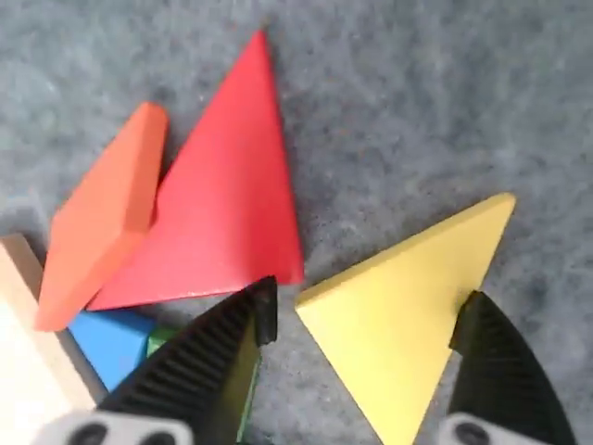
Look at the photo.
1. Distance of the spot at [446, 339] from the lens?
4.6 inches
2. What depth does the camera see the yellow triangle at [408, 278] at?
4.4 inches
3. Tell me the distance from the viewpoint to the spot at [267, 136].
4.2 inches
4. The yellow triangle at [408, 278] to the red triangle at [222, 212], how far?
2.1 inches
